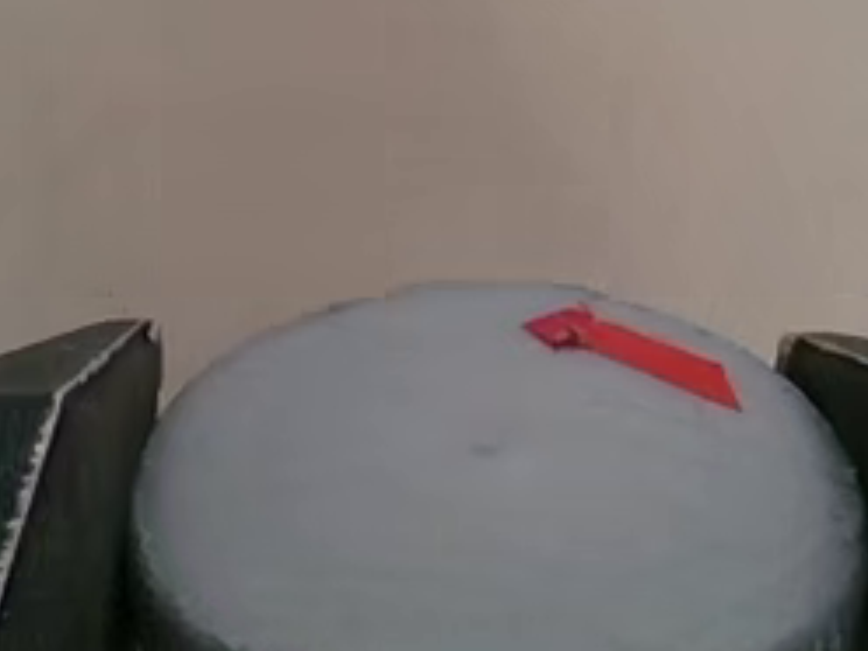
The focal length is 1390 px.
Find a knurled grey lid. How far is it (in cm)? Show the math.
Position in the image: (498, 561)
Edges: (138, 568), (866, 568)
Size in pixels = 866 - 138 = 728 px
True size ≈ 4.2 cm
Distance = focal length × true size / size in pixels = 1390 × 4.2 / 728 = 8.0 cm
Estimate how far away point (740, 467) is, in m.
0.084
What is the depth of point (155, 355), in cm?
9.5
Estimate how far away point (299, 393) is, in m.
0.092
